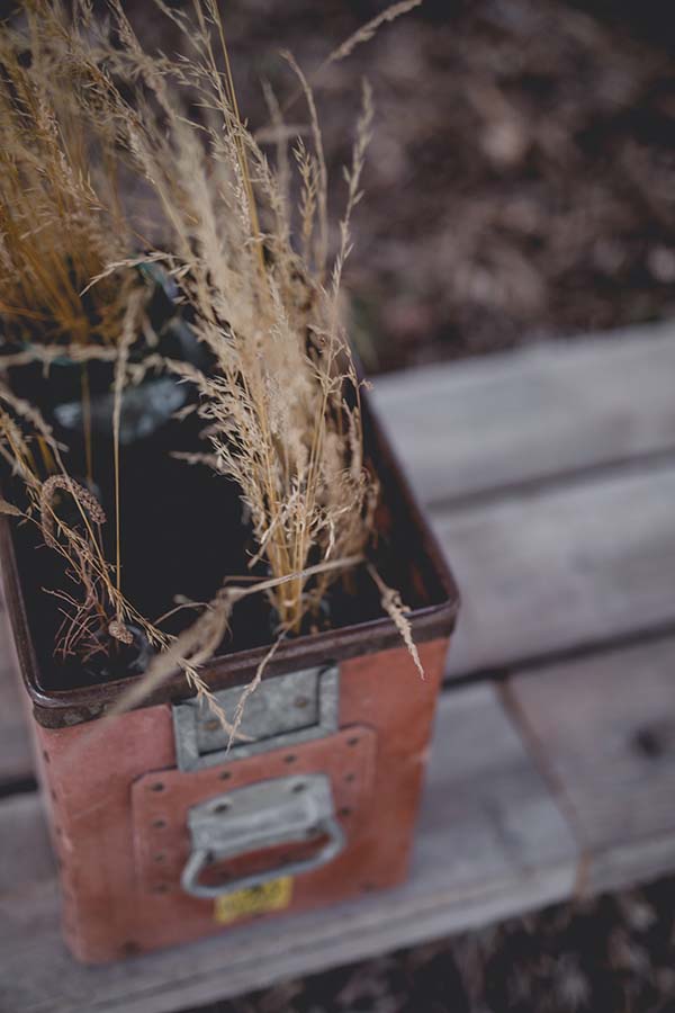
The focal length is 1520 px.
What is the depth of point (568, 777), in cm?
102.0
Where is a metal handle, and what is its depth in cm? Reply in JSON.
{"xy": [261, 830], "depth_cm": 83.6}
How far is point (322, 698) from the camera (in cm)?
78.6
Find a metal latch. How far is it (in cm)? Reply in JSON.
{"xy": [261, 717], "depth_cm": 78.6}
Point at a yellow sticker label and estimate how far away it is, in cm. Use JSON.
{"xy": [253, 901], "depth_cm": 92.0}
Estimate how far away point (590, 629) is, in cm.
109.0
